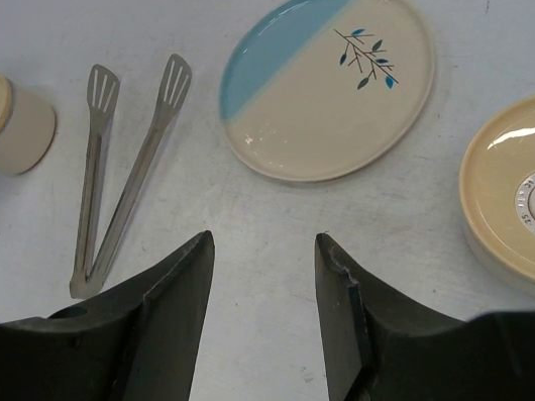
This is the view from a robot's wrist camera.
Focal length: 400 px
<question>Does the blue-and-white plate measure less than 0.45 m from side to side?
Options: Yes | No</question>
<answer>Yes</answer>
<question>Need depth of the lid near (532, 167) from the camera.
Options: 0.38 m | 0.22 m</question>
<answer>0.22 m</answer>
